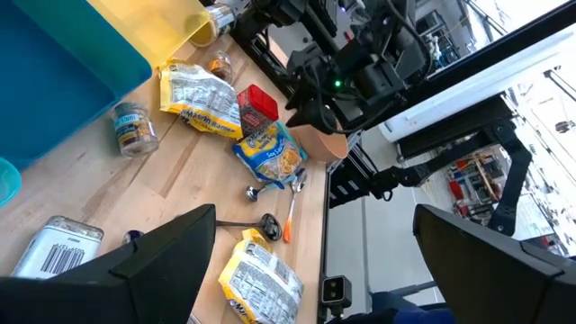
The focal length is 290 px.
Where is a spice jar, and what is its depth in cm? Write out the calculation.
Pixel: (137, 138)
Edges: (126, 101), (142, 155)
Apparent size = sqrt((142 - 126)^2 + (155 - 101)^2) = 56 px
Physical size: about 6.4 cm
Distance from the camera = focal length * physical size / apparent size = 290 * 6.4 / 56 = 33.1 cm
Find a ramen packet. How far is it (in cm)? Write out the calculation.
Pixel: (271, 154)
Edges: (254, 133), (290, 178)
Apparent size = sqrt((290 - 254)^2 + (178 - 133)^2) = 58 px
Physical size: about 10.4 cm
Distance from the camera = focal length * physical size / apparent size = 290 * 10.4 / 58 = 52.0 cm
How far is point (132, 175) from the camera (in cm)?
34.0
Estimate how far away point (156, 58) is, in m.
0.45
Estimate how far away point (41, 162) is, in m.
0.27
